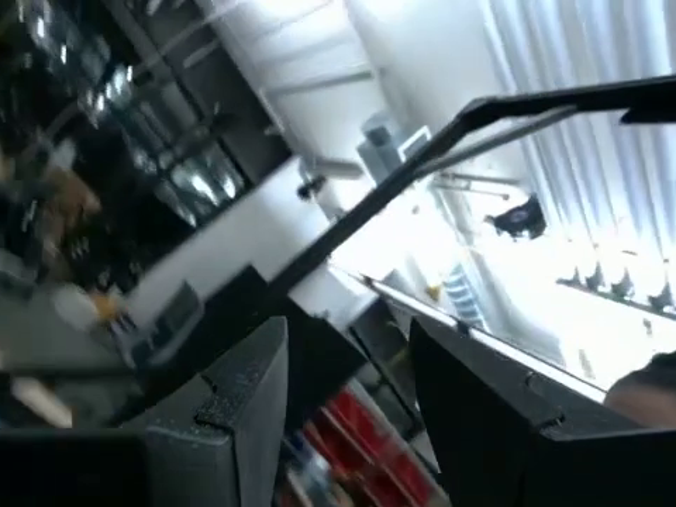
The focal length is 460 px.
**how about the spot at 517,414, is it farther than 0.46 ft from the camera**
no

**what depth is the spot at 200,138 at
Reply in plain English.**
Estimated at 12.6 ft.

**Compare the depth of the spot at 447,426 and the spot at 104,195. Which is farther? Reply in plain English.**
The spot at 104,195 sits farther back.

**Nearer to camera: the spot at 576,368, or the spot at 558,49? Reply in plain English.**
The spot at 558,49.

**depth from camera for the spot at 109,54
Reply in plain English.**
11.2 ft, roughly.

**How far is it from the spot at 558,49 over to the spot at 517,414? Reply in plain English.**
That's roughly 8.4 ft.

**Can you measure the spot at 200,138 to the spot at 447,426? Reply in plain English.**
I get 13.3 ft.

